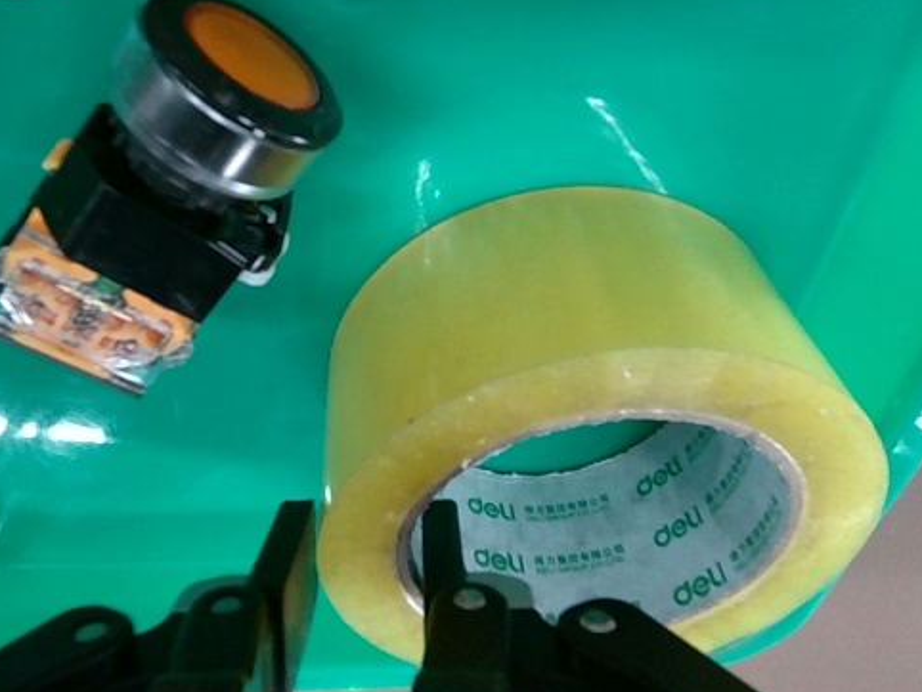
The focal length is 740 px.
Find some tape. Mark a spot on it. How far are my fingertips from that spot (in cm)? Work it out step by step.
Where the fingertips would meet: pixel (367, 544), depth ≈ 16.4 cm
Tape: pixel (574, 362), depth ≈ 11.6 cm
Ahead = object depth - fingertip depth = 11.6 - 16.4 = -4.8 cm
Right of the fingertips ≈ 3.5 cm
Down from the fingertips ≈ -4.7 cm
Straight-line distance = √(ahead² + right² + down²) = √((-4.8)² + 3.5² + (-4.7)²) = 7.6 cm
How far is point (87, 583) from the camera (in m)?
0.21
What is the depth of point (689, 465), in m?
0.18
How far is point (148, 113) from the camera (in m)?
0.10
